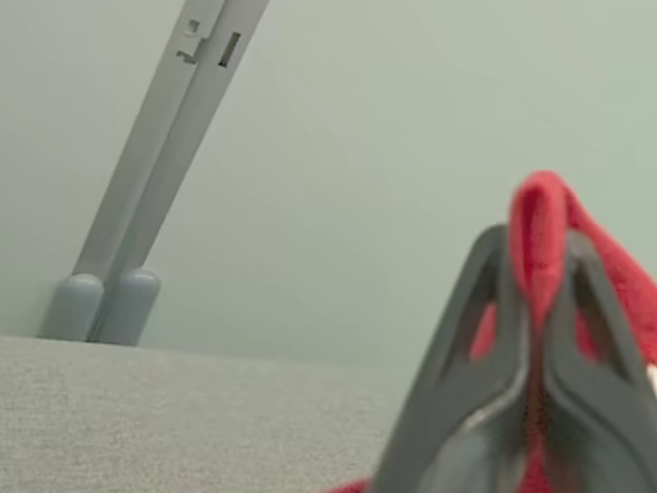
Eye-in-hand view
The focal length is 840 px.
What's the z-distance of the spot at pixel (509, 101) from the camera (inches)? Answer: ~35.7 inches.
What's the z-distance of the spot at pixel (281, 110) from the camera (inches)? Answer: ~32.0 inches.
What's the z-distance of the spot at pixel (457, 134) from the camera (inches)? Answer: ~35.7 inches.
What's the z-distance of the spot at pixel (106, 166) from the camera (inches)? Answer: ~30.4 inches.
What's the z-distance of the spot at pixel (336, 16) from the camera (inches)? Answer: ~30.7 inches.
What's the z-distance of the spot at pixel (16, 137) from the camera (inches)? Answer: ~28.7 inches.
